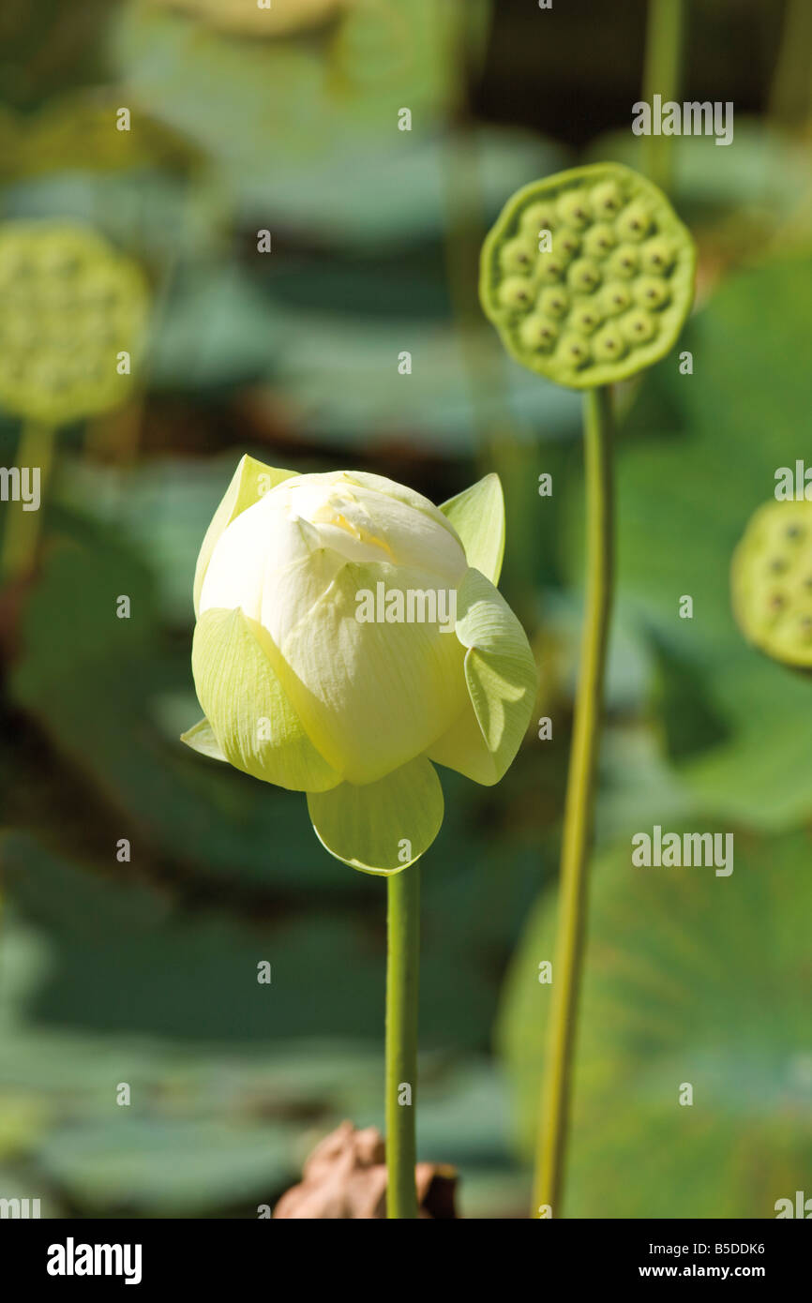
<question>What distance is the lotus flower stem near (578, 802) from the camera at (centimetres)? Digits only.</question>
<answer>80.0</answer>
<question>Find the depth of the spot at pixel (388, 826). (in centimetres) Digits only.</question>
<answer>64.7</answer>
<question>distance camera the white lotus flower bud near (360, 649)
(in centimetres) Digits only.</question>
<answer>62.8</answer>
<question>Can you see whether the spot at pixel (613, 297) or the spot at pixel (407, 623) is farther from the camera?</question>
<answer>spot at pixel (613, 297)</answer>
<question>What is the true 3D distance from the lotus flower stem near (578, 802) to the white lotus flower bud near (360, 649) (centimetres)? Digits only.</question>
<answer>20.9</answer>
